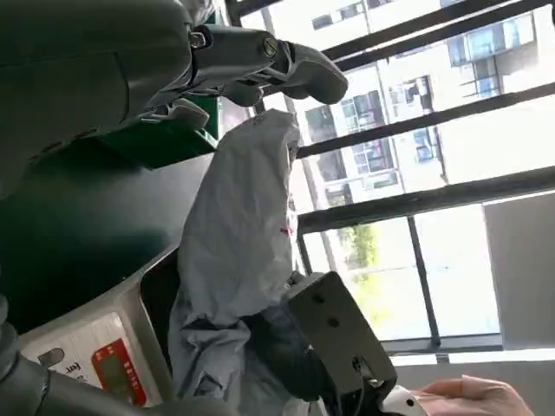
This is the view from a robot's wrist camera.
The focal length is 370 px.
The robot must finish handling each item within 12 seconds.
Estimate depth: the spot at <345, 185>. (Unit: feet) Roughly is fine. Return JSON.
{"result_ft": 9}
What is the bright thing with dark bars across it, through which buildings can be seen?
It is a large window.
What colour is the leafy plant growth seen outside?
The leafy growth outside is green.
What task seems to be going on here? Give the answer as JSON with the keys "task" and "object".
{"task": "handling or moving an item with a robot", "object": "crumpled pale bag"}
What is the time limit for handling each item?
12 seconds
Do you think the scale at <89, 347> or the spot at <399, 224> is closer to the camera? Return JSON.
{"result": "scale at <89, 347>"}
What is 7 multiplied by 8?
56
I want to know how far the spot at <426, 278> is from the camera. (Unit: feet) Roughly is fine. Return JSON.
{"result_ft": 9}
